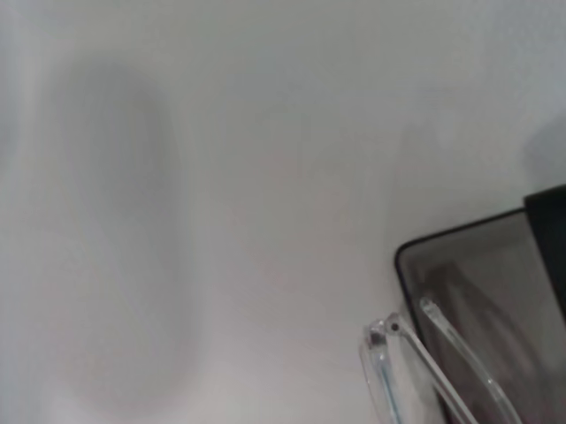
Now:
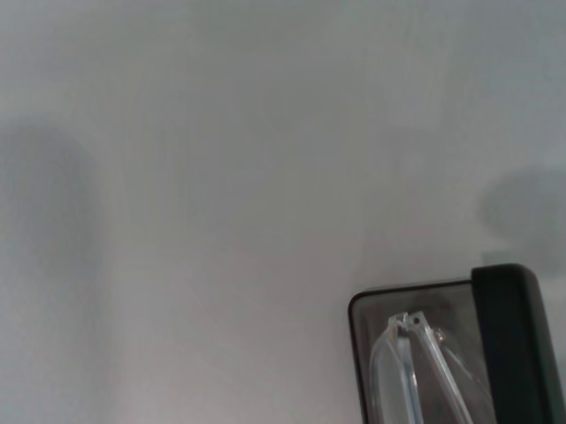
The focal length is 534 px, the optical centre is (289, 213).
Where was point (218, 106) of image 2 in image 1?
[289, 29]
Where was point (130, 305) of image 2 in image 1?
[205, 240]
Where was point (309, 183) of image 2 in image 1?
[390, 110]
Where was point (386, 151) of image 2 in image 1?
[476, 72]
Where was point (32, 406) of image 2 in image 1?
[113, 340]
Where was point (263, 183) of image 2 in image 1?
[338, 111]
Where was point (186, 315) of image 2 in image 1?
[262, 251]
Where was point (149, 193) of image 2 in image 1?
[220, 126]
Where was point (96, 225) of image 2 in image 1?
[167, 160]
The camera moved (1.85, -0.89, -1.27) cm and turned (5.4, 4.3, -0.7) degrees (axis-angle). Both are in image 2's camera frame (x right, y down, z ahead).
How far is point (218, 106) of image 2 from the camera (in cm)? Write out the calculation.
Same point in image 1: (289, 29)
Lens distortion: small
Without the rotation = (289, 29) rotated by (-5.4, -4.3, 0.7) degrees = (251, 83)
Parallax in x = 251 - 218 = 33 px
Pixels from centre = 251 - 289 = -38 px
Depth = (focal length * move right - pixels from centre * move ahead) / parallax = (534 * 1.85 - (-38) * (-1.27)) / 33 = (987.9 - 48.26) / 33 = 939.64 / 33 = 28.5 cm
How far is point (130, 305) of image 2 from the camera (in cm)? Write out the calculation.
Same point in image 1: (205, 240)
Lens distortion: small
Without the rotation = (205, 240) rotated by (-5.4, -4.3, 0.7) degrees = (162, 290)
Parallax in x = 162 - 130 = 32 px
Pixels from centre = 162 - 289 = -127 px
Depth = (focal length * move right - pixels from centre * move ahead) / parallax = (534 * 1.85 - (-127) * (-1.27)) / 32 = (987.9 - 161.29) / 32 = 826.61 / 32 = 25.8 cm
